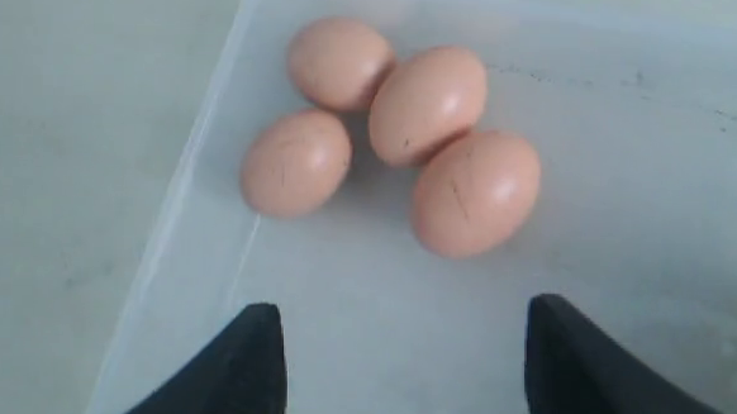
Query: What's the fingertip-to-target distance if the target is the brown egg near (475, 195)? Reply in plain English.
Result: Distance from the fingertips to the brown egg near (475, 195): 11.5 centimeters.
